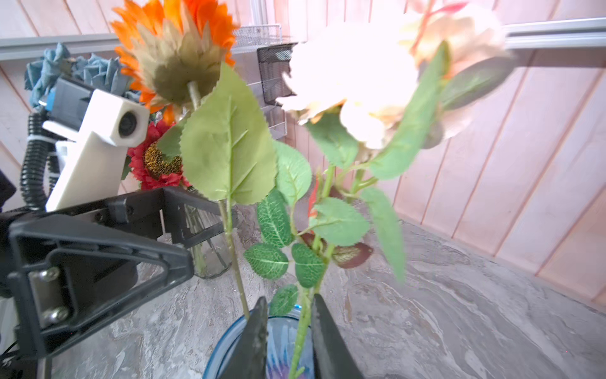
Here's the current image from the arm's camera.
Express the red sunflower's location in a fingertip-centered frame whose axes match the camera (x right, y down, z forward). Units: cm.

(-16.8, -6.6, 18.0)

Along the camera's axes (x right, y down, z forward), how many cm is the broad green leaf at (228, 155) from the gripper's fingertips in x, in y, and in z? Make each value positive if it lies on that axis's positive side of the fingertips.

(-3.5, -6.8, 3.5)

